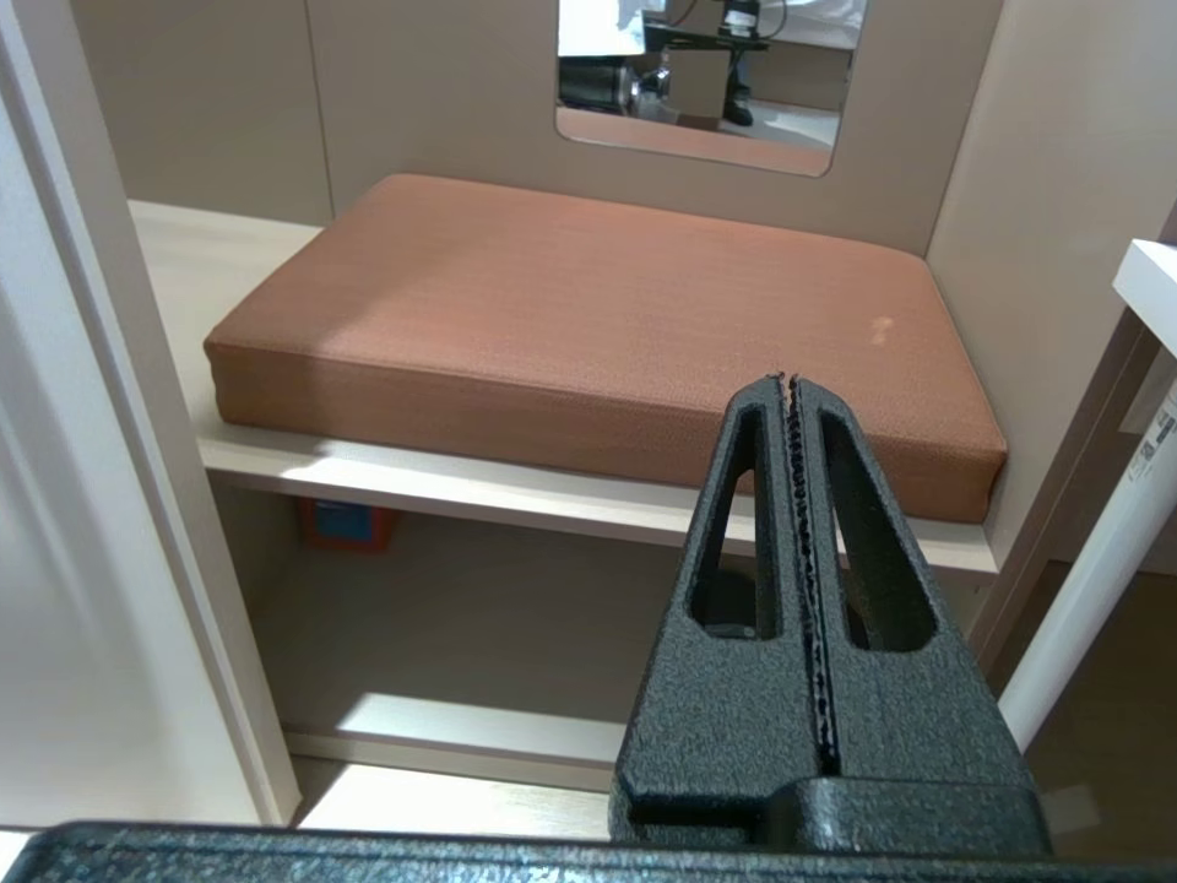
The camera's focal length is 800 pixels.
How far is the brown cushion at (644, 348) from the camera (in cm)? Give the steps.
Real size ~ 66.9 cm
Endpoints: (257, 286), (989, 404)
Apparent size = sqrt((989 - 257)**2 + (404 - 286)**2) = 741 px
Distance from the camera = focal length * real size / apparent size = 800 * 66.9 / 741 = 72.2 cm
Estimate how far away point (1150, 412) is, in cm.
58.1
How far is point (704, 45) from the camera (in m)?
0.910
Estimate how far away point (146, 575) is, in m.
0.587
